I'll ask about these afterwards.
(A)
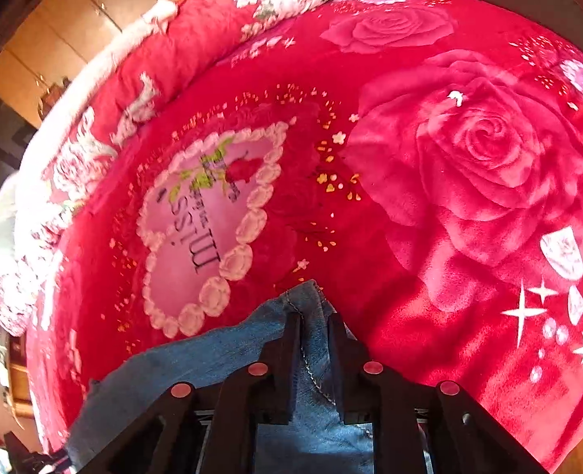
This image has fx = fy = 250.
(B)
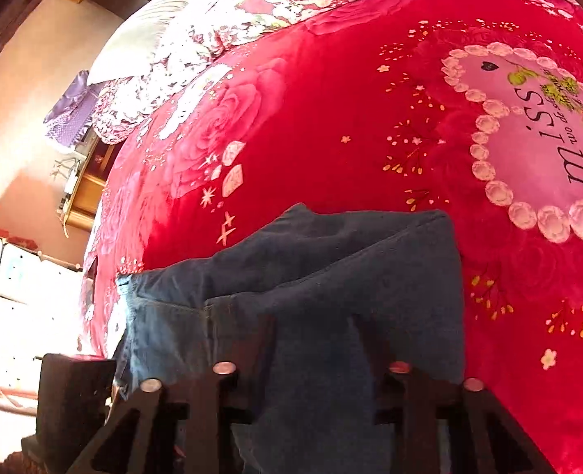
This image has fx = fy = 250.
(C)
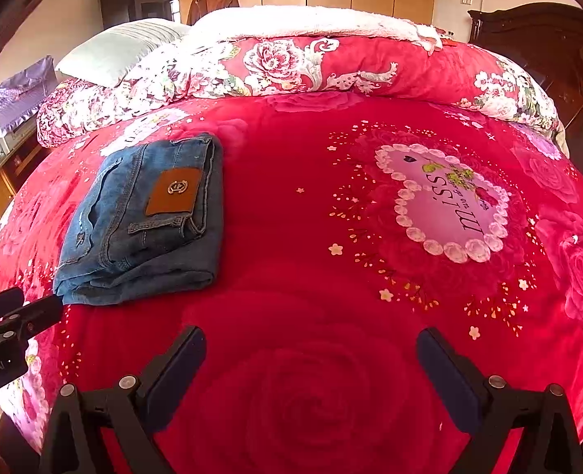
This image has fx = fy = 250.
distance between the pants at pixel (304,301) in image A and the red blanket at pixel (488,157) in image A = 167 mm
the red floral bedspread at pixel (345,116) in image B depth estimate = 223 mm
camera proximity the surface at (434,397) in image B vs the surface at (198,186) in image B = The surface at (434,397) in image B
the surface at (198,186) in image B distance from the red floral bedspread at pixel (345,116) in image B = 211 mm
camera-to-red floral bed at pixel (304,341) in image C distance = 175 mm
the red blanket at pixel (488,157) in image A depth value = 138 mm
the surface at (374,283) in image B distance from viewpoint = 124 mm
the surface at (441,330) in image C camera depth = 171 mm
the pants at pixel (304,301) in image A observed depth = 137 mm
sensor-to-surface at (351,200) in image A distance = 168 mm
